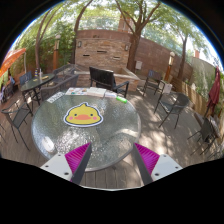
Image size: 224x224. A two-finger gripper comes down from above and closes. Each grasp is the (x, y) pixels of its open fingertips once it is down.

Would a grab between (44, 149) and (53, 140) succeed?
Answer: Yes

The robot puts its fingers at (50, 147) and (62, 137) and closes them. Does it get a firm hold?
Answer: No

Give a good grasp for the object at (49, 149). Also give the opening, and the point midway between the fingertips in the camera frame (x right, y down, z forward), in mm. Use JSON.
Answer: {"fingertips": [[43, 149], [53, 140]], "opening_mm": 79, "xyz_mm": [-314, 164, 319]}

